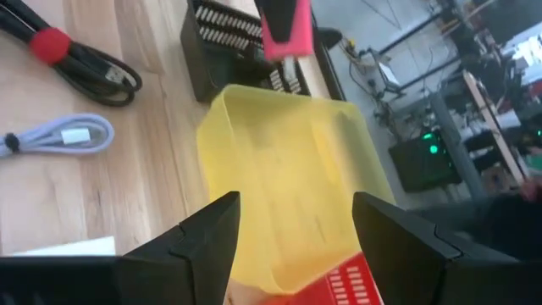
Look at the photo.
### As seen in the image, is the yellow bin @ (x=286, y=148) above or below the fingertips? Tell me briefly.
In the image, the yellow bin @ (x=286, y=148) is above the fingertips.

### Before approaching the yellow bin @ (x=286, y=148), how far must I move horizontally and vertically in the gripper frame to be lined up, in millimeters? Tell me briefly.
Move the gripper 9 mm right and 71 mm down.

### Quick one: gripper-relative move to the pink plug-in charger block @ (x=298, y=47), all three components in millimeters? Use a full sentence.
The move is 7 mm right, 58 mm up and 103 mm forward.

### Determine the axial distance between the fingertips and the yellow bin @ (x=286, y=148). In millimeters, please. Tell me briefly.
The yellow bin @ (x=286, y=148): 261 mm.

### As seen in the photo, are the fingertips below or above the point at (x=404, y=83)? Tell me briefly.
The fingertips appear below the point at (x=404, y=83) in the photo.

